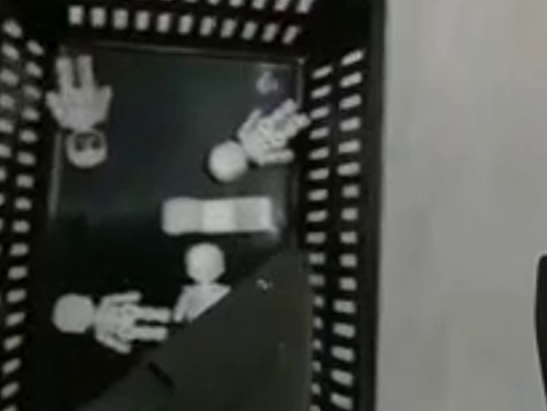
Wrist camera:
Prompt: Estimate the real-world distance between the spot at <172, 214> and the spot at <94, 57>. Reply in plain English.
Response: The real-world distance between the spot at <172, 214> and the spot at <94, 57> is approximately 2.2 in.

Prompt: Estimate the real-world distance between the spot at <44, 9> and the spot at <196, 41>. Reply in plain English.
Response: The real-world distance between the spot at <44, 9> and the spot at <196, 41> is approximately 1.9 in.

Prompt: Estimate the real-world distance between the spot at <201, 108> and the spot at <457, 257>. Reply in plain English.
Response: The real-world distance between the spot at <201, 108> and the spot at <457, 257> is approximately 4.1 in.

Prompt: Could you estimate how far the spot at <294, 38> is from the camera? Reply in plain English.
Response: From where the picture was taken, the spot at <294, 38> is about 11.0 in away.

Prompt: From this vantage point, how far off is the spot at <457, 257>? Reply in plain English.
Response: The scene depth at the spot at <457, 257> is 12.1 in.

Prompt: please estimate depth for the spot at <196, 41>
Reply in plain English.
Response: The camera's distance to the spot at <196, 41> comes out to 11.1 in.

